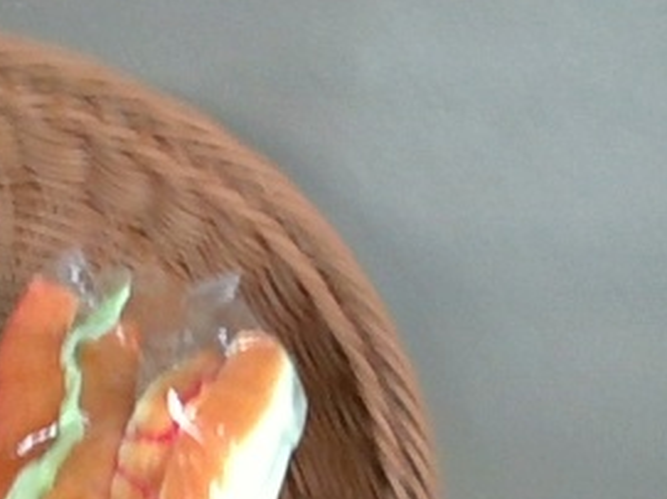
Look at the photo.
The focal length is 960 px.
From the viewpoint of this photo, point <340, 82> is 30.2cm away.
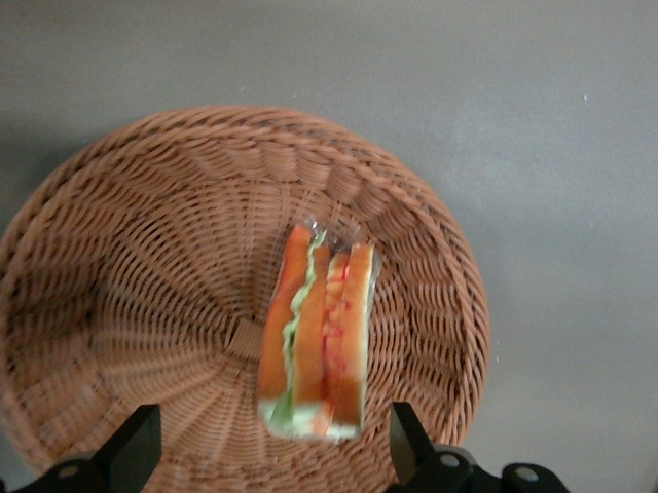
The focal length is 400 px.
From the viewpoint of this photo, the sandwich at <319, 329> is 19.1cm away.
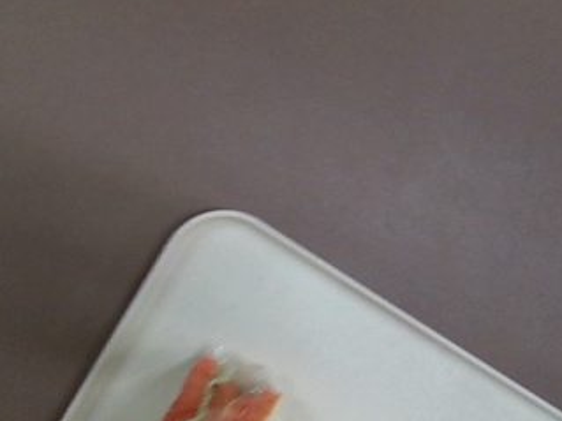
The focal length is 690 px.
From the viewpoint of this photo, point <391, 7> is 37.5cm away.
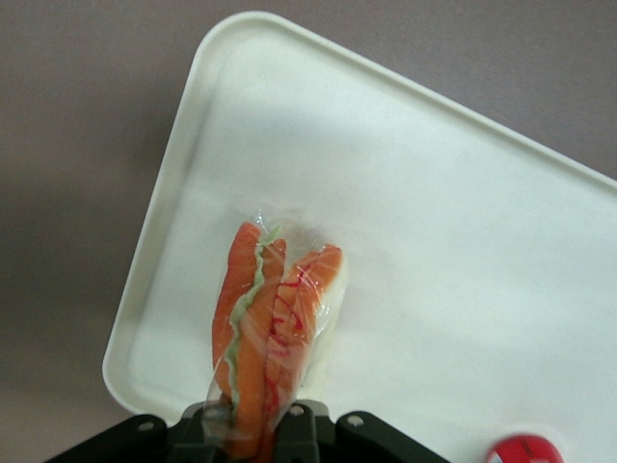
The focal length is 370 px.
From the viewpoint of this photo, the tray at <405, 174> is 20.9cm away.
